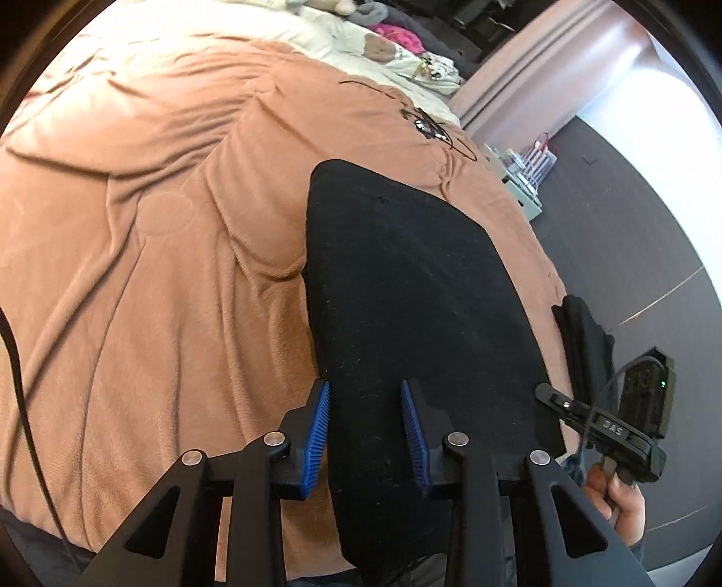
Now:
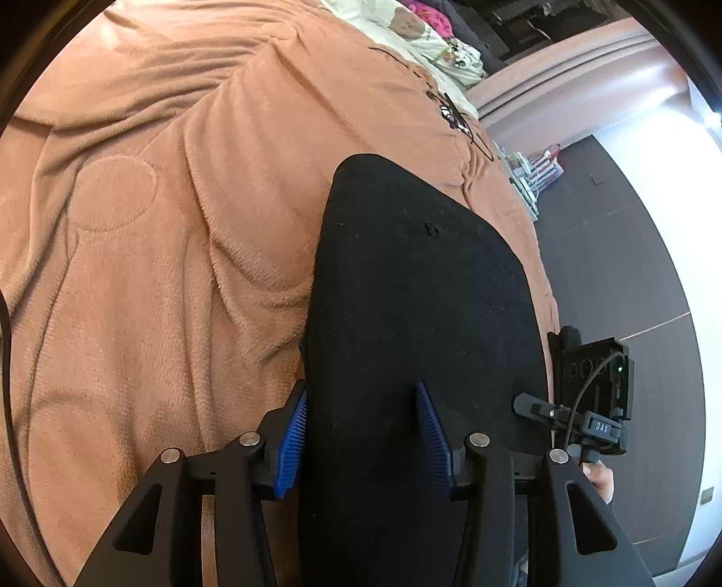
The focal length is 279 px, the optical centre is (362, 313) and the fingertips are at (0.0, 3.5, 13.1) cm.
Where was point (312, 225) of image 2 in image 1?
[300, 224]
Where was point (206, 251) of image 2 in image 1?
[229, 243]
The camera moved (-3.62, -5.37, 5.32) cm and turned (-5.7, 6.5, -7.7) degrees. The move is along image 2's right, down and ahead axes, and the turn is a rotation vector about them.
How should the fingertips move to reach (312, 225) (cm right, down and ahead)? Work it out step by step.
Match in image 1: (300, 224)
Lens distortion: too large to triangulate
Depth by eye ≈ 15.6 cm
Right of the camera ≈ -2.9 cm
Down from the camera ≈ -5.1 cm
Offset = (right, down, depth) - fingertips = (-2.9, -5.1, 15.6) - (0.0, 3.5, 13.1) = (-2.9, -8.6, 2.5) cm
Is that point where the fingertips would close? no
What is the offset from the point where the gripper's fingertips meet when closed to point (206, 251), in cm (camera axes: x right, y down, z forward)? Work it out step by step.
Match in image 1: (229, 243)
Lens distortion: too large to triangulate
Depth by eye ≈ 11.1 cm
Right of the camera ≈ -7.1 cm
Down from the camera ≈ -2.8 cm
Offset = (right, down, depth) - fingertips = (-7.1, -2.8, 11.1) - (0.0, 3.5, 13.1) = (-7.1, -6.3, -2.0) cm
Is that point where the fingertips would close? no
